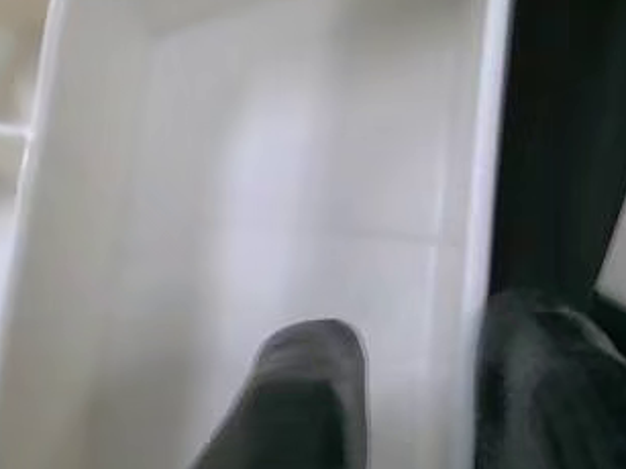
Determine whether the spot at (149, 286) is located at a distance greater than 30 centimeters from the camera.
No.

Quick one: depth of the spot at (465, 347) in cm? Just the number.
9.5

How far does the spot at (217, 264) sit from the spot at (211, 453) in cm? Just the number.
7.5

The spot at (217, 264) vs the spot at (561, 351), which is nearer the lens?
spot at (561, 351)

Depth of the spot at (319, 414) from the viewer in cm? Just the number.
7.2

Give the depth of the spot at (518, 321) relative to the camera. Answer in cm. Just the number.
8.6

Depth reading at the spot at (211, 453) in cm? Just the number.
7.1

